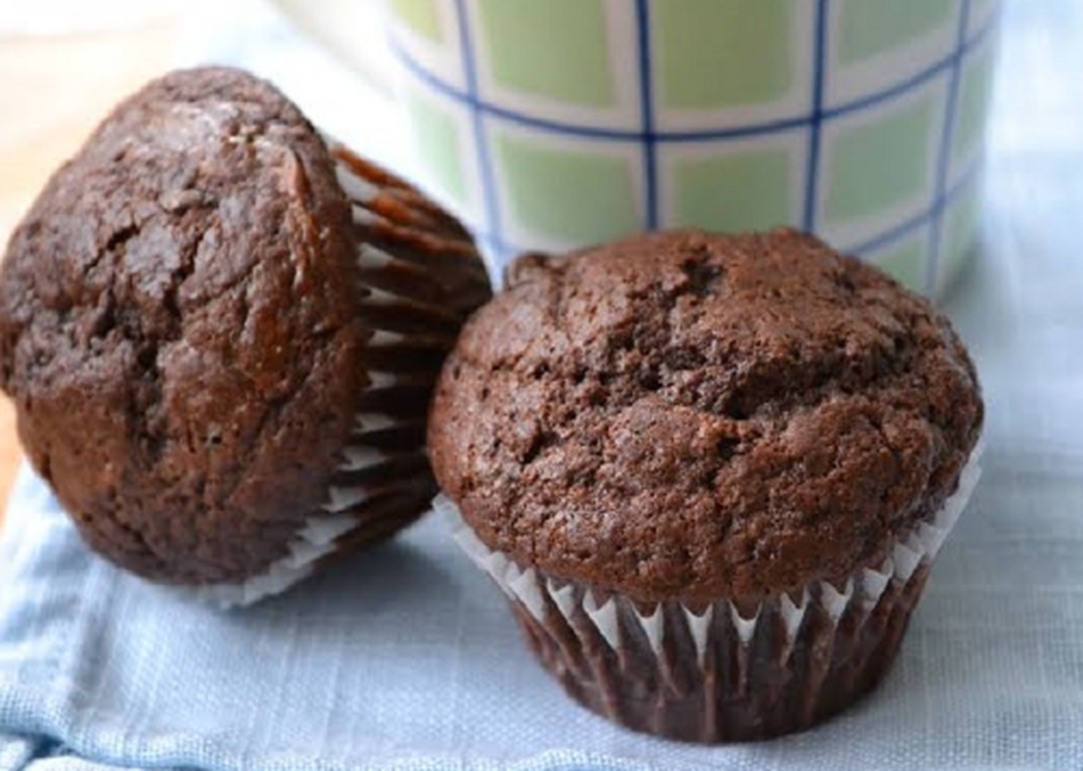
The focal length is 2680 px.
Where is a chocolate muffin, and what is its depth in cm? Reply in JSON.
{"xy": [707, 473], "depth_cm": 36.0}
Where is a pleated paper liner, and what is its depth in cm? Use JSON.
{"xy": [724, 639], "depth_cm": 36.9}
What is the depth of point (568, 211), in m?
0.426
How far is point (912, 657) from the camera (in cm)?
39.2
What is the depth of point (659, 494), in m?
0.360
